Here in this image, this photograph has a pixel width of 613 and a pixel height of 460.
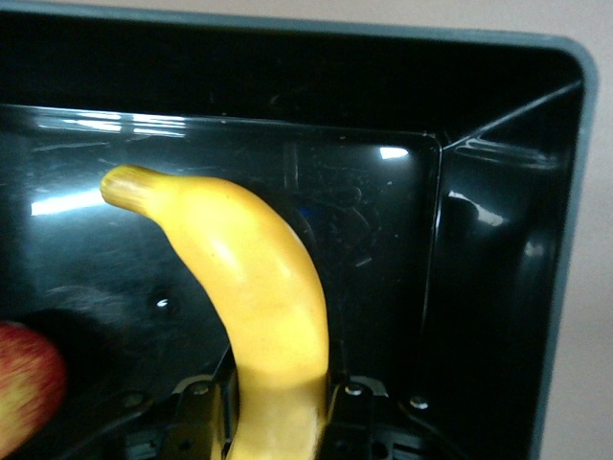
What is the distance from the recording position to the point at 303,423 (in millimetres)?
132

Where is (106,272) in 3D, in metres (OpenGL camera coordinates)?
(-0.117, -0.022, -0.214)

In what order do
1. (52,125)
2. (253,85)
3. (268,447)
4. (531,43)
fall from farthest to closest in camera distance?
1. (52,125)
2. (253,85)
3. (268,447)
4. (531,43)

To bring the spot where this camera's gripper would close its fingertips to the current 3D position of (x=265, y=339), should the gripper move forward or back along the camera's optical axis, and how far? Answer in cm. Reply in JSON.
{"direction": "back", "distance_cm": 3.6}

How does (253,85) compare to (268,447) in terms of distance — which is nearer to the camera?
(268,447)

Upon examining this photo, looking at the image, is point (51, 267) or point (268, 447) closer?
point (268, 447)

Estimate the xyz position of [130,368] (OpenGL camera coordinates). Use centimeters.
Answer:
(-10.6, -8.0, -21.9)

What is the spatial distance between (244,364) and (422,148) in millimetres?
145

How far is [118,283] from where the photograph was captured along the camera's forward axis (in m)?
0.214

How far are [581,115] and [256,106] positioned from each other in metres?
0.133

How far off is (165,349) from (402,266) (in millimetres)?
146

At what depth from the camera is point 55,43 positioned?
5.05 inches

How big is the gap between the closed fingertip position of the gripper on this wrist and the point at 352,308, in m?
0.062

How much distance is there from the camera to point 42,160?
208 mm

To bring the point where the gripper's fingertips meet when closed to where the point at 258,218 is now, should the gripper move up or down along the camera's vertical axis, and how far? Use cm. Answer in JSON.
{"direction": "up", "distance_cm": 6.8}

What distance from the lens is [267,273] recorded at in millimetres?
127

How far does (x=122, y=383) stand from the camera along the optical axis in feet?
0.721

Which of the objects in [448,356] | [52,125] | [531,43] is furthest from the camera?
[52,125]

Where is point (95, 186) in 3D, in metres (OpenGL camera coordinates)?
(-0.121, 0.027, -0.209)

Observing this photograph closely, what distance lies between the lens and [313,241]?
8.22 inches

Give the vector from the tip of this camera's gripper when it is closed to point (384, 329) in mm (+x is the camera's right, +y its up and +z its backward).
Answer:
(53, 8, -48)

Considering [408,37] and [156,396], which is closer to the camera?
[408,37]

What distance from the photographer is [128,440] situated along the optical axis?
0.102 m

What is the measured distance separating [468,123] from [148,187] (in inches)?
5.72

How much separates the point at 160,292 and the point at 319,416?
0.124 meters

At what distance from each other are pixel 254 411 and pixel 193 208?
0.247 ft

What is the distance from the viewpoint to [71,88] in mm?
175
